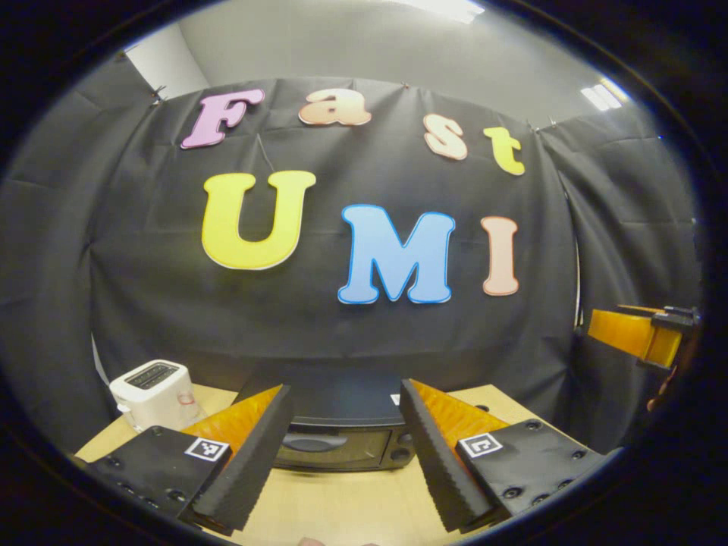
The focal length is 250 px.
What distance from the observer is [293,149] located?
64.0cm

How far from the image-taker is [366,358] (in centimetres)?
68.2

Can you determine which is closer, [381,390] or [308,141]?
[381,390]

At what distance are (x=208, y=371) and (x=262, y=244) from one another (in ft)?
1.603

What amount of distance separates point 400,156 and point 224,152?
0.574m

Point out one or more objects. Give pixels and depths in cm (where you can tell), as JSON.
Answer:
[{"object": "black electric oven", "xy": [340, 433], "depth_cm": 30.8}, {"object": "wooden table", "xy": [340, 508]}, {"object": "white toaster", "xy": [153, 393], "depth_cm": 29.6}]

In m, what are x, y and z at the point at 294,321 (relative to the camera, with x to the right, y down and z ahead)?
(-0.192, 0.153, 0.644)

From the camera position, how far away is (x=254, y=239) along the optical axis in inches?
24.71

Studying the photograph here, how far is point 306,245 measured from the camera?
64.8cm

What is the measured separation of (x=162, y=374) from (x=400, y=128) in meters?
1.097

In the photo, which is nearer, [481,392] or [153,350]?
[153,350]

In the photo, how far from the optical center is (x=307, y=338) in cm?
65.0

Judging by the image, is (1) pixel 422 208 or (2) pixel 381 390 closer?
(2) pixel 381 390

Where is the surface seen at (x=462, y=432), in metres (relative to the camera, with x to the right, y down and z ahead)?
(0.045, 0.077, 0.077)

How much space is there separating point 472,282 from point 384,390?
1.624ft

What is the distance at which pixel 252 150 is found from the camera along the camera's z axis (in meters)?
0.616

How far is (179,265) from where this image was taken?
56.8 centimetres

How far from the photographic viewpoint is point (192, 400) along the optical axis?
43.7 centimetres
